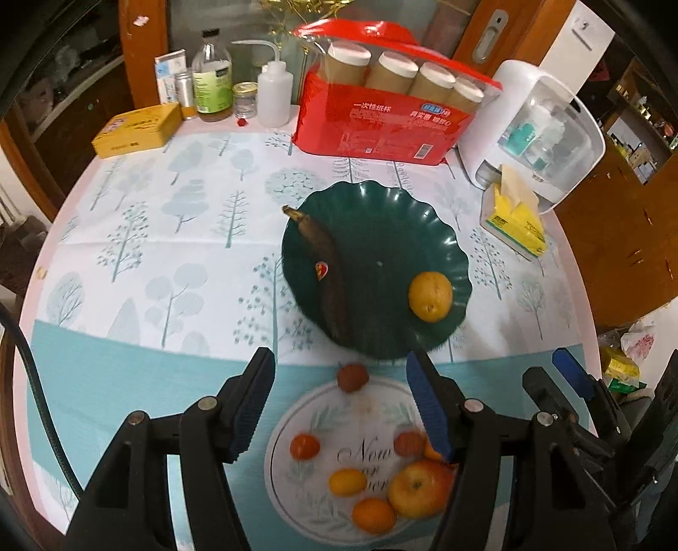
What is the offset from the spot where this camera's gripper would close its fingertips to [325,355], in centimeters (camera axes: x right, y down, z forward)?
(-1.3, 3.6, 13.7)

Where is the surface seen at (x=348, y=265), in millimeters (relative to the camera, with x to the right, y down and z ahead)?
(13, -27, 307)

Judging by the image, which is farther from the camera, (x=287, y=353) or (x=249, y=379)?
(x=287, y=353)

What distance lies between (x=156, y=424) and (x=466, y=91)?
482 millimetres

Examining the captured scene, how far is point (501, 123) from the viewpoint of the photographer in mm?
312

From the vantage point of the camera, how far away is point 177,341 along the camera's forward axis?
239mm

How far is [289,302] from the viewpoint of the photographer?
283mm

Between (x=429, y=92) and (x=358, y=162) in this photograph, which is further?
(x=358, y=162)

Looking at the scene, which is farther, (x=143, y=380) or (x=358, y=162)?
(x=358, y=162)

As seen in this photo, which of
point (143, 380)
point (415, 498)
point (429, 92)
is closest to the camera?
point (415, 498)

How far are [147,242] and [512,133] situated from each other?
0.698m

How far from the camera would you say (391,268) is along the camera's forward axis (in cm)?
31.8

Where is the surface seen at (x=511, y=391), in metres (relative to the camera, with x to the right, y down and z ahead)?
(0.247, 0.148, 0.288)

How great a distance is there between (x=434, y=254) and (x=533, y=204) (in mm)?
266

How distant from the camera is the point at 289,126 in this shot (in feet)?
1.364

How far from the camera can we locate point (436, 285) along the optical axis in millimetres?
264

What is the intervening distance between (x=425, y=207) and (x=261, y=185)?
0.238 m

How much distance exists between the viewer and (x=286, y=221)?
32.5 cm

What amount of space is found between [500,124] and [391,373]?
433mm

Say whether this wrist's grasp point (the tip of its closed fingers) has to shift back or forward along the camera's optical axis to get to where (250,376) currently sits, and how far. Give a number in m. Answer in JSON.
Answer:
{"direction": "back", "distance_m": 0.040}

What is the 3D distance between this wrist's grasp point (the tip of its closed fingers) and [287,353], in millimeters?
143

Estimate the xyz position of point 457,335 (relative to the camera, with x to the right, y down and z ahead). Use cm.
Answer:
(15.5, 6.1, 30.7)

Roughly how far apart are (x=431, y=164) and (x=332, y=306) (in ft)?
1.198

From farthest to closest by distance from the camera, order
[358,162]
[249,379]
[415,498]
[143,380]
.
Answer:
[358,162] > [143,380] > [415,498] > [249,379]

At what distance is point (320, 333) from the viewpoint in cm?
27.6

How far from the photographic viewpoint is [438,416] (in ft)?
0.249

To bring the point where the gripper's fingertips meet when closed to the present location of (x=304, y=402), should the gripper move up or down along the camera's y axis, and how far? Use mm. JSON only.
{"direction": "down", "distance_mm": 80}
